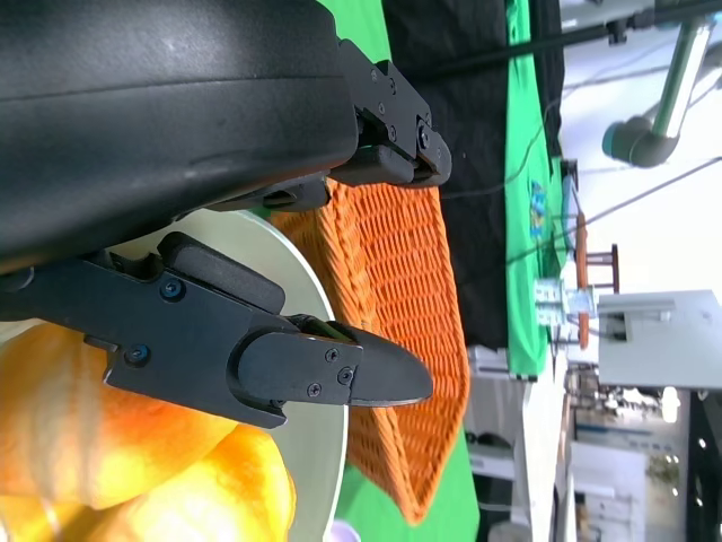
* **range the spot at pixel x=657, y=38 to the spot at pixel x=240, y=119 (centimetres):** 202.4
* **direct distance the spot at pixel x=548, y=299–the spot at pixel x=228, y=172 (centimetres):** 98.6
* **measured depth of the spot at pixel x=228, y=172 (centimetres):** 6.9
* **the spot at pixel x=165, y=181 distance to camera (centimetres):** 6.3
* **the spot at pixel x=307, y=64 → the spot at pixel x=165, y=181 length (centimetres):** 3.4
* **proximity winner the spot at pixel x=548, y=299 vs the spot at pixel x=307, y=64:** spot at pixel x=307, y=64
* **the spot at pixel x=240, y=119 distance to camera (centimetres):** 6.8
